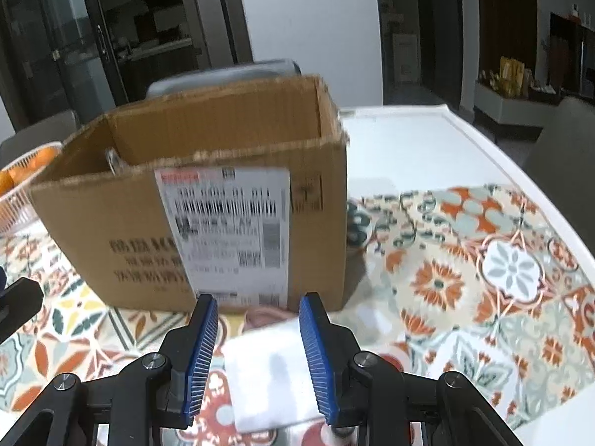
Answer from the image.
Left/right direction to push the patterned cloth @ (461, 279) to the white shipping label: left.
Carrying the box @ (107, 221) to the white cloth @ (268, 374) means a horizontal move to the right in the frame.
Vertical direction in the photo, the white cloth @ (268, 374) to the box @ (107, 221): up.
Along the image's vertical axis, the white shipping label is displaced from the white cloth @ (268, 374) in this direction: up.
the on-screen vertical direction for getting the white cloth @ (268, 374) to the patterned cloth @ (461, 279) is up
